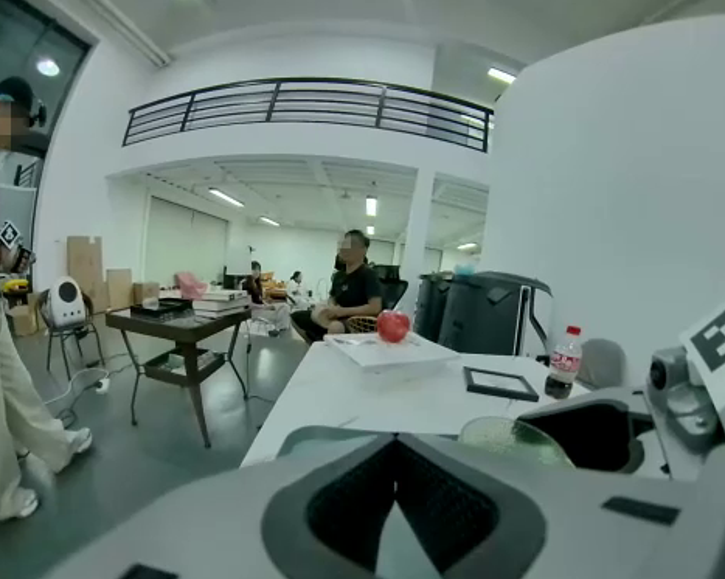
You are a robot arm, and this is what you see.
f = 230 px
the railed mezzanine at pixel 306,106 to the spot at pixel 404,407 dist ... 3.92 metres
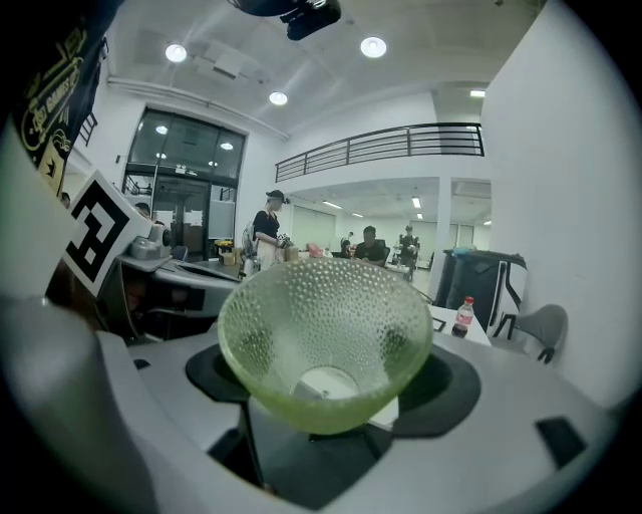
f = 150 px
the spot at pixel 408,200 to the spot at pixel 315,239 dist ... 4.84 metres
